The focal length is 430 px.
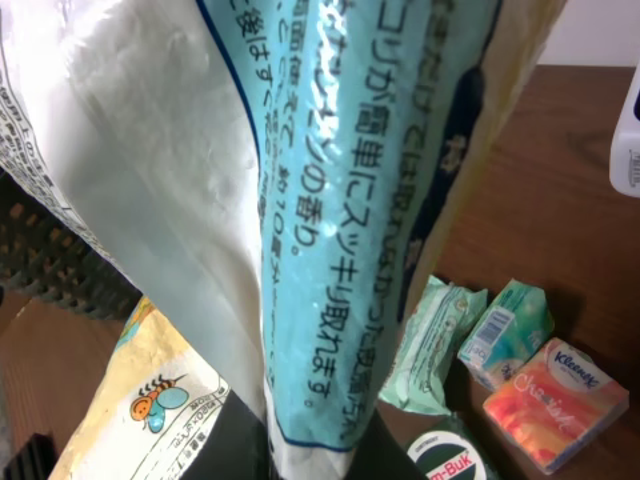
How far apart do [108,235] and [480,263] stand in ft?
1.237

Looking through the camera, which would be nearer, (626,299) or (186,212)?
(186,212)

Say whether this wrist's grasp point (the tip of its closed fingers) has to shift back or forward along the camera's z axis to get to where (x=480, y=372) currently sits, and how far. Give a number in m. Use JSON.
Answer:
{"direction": "forward", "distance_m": 0.216}

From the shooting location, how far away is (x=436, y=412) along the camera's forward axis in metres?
0.334

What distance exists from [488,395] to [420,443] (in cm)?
6.6

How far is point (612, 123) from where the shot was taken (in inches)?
16.90

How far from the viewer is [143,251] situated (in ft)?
0.281

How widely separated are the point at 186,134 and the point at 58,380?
2.295 ft

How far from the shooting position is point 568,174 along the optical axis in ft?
1.378

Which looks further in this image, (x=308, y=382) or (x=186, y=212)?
(x=186, y=212)

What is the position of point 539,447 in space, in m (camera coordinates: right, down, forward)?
(0.139, 0.132, 0.286)

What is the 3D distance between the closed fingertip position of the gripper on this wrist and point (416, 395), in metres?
0.268

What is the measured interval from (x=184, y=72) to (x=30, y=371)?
79.3cm

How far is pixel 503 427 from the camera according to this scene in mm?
302

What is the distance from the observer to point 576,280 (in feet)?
1.189

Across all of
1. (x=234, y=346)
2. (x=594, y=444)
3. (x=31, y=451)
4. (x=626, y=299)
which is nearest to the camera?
(x=234, y=346)

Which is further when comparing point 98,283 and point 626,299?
point 98,283

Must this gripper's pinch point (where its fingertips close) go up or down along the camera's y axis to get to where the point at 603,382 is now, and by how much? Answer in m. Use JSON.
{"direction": "down", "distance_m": 0.057}

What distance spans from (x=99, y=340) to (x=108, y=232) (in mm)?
637

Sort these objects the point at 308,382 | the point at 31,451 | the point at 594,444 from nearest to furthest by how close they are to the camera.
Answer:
the point at 308,382, the point at 594,444, the point at 31,451

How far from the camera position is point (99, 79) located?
7.9 cm

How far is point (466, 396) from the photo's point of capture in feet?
1.147

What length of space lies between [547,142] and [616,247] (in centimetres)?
13.8

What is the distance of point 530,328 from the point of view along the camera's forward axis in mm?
317

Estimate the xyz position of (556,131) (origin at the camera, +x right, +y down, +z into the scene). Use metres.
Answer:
(0.238, -0.110, 0.454)

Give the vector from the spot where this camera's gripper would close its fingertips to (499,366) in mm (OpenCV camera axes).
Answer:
(132, 53, 216)

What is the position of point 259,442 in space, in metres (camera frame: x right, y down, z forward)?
(-0.009, 0.030, 0.064)
